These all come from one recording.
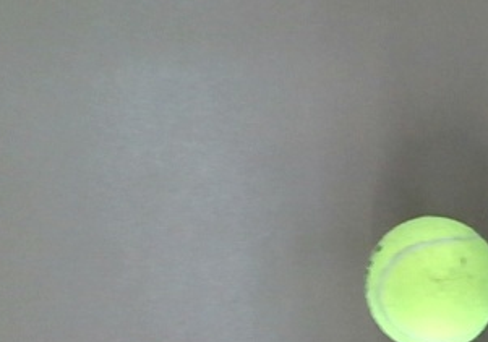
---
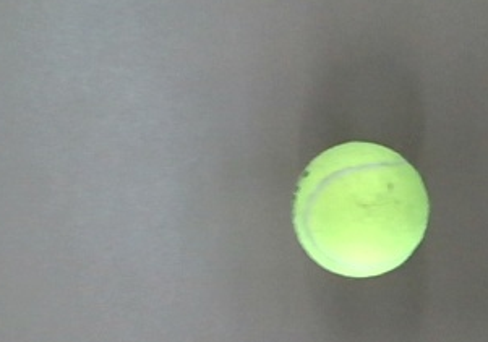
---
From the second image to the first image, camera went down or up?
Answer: Up.
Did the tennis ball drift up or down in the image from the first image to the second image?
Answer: Up.
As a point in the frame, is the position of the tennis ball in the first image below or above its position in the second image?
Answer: Below.
